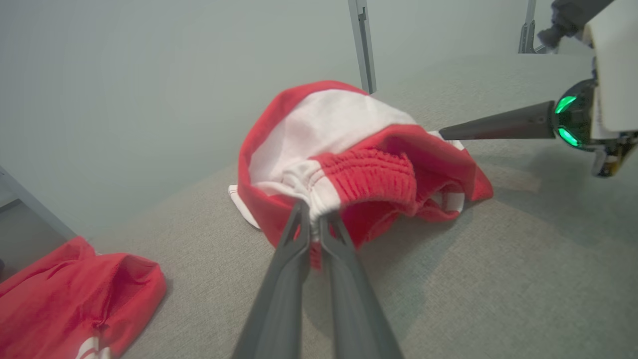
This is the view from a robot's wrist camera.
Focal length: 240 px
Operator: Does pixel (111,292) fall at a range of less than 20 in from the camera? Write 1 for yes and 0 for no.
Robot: 1
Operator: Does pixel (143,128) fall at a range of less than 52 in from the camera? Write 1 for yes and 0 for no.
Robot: 1
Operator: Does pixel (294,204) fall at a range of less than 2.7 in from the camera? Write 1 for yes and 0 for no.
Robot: 0
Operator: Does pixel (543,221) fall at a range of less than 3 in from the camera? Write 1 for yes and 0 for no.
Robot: 0
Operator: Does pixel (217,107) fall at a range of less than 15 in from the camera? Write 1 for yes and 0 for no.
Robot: 0
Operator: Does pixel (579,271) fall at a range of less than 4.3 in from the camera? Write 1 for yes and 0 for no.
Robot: 0
